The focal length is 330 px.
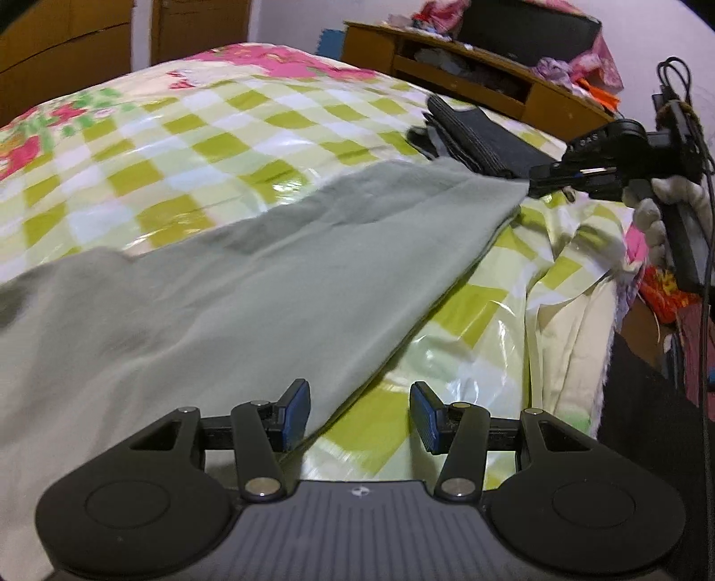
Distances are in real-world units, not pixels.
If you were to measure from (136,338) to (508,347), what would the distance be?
234 millimetres

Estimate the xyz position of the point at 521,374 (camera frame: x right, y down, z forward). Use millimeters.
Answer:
(105, 42, 196)

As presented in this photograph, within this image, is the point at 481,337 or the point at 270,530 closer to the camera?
the point at 270,530

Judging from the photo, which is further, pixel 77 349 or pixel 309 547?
pixel 77 349

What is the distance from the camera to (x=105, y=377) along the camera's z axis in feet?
0.470

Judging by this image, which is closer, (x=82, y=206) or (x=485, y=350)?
(x=485, y=350)

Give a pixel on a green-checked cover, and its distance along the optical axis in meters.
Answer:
(188, 134), 0.352 meters

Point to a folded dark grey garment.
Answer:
[483, 139]

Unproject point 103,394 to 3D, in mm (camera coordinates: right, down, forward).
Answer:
(-141, 47, 139)

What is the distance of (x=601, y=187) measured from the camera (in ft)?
0.808

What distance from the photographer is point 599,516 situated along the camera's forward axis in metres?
0.042

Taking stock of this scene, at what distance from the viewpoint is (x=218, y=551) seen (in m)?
0.041

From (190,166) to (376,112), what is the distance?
0.336 m

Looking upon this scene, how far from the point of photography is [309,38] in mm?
1877

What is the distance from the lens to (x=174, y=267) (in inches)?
8.31

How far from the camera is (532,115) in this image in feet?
3.051

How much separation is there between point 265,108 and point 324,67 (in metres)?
0.533

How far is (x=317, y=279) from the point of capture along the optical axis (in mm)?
234

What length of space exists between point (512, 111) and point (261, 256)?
1196 millimetres
